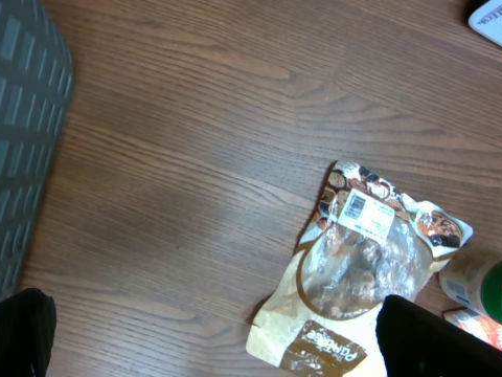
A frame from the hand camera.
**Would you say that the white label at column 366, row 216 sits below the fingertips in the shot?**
No.

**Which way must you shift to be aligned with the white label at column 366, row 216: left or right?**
Confirmed: right.

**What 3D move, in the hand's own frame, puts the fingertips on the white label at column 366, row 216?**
Shift 15.6 centimeters to the right, 10.5 centimeters down and 22.9 centimeters forward.

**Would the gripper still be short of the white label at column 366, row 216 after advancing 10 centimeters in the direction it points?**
yes

